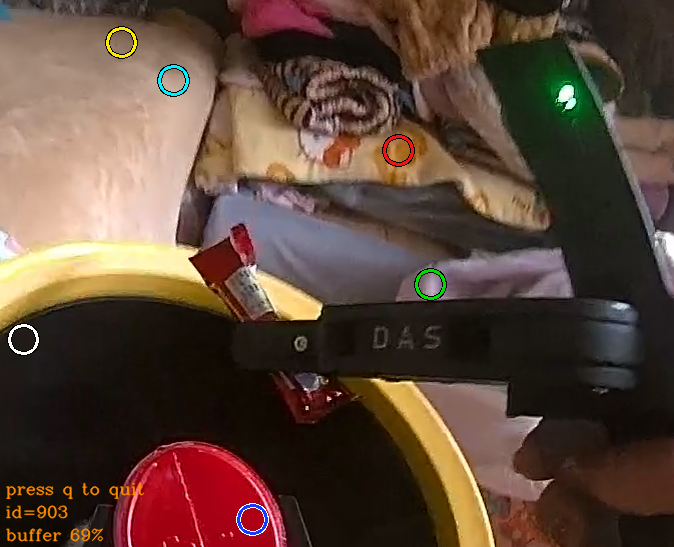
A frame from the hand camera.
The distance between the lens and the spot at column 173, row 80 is 33.6 in.
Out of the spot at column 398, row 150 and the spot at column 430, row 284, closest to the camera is the spot at column 430, row 284.
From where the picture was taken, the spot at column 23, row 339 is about 9.8 in away.
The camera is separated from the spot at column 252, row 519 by 3.7 in.
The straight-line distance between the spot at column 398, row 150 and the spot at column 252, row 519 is 36.7 in.
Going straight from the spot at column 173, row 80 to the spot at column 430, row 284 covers 18.2 in.
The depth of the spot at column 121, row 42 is 37.6 in.
